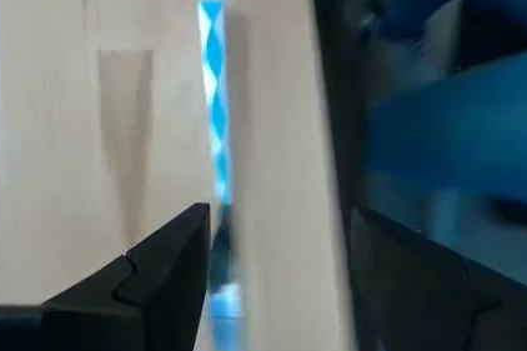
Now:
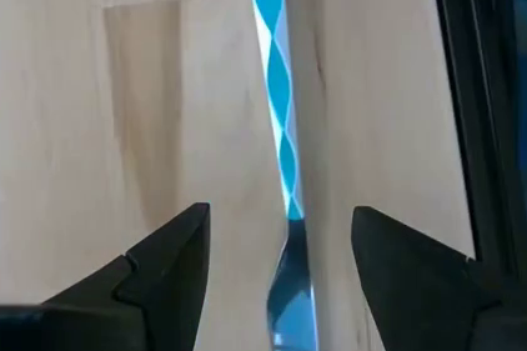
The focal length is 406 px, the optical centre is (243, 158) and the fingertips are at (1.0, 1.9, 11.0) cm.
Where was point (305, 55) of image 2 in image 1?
[237, 104]
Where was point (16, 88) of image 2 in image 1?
[27, 104]
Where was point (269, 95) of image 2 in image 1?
[211, 127]
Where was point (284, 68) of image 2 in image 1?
[223, 111]
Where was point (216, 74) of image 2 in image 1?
[175, 107]
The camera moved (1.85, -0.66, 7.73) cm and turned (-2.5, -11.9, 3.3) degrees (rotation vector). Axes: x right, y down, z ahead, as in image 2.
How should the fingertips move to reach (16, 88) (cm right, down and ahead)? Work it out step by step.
Same point in image 1: (27, 104)
Lens distortion: small
Corrected for the turn = (27, 104) rotated by (2.5, 11.9, -3.3) degrees = (122, 100)
Shift in x = 122 − 16 = 106 px
Pixels from centre = 122 − 243 = -121 px
Depth = (focal length × move right − pixels from centre × move ahead) / shift = (406 × 1.85 − (-121) × 7.73) / 106 = (751.1 − (-935.33)) / 106 = 1686.43 / 106 = 15.9 cm
Right of the camera = (x − centre x) × depth / focal length = (16 − 243) × 15.9 / 406 = -8.9 cm
Down from the camera = (y − centre y) × depth / focal length = (88 − 158) × 15.9 / 406 = -2.7 cm
Offset = (right, down, depth) − fingertips = (-8.9, -2.7, 15.9) − (1.0, 1.9, 11.0) = (-9.9, -4.6, 4.9) cm
Between the fingers? no
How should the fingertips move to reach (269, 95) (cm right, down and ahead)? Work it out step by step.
Same point in image 1: (211, 127)
Lens distortion: small
Corrected for the turn = (211, 127) rotated by (2.5, 11.9, -3.3) degrees = (293, 108)
Shift in x = 293 − 269 = 24 px
Pixels from centre = 293 − 243 = 50 px
Depth = (focal length × move right − pixels from centre × move ahead) / shift = (406 × 1.85 − 50 × 7.73) / 24 = (751.1 − 386.5) / 24 = 364.6 / 24 = 15.2 cm
Right of the camera = (x − centre x) × depth / focal length = (269 − 243) × 15.2 / 406 = 1.0 cm
Down from the camera = (y − centre y) × depth / focal length = (95 − 158) × 15.2 / 406 = -2.4 cm
Offset = (right, down, depth) − fingertips = (1.0, -2.4, 15.2) − (1.0, 1.9, 11.0) = (0.0, -4.3, 4.2) cm
Between the fingers? no
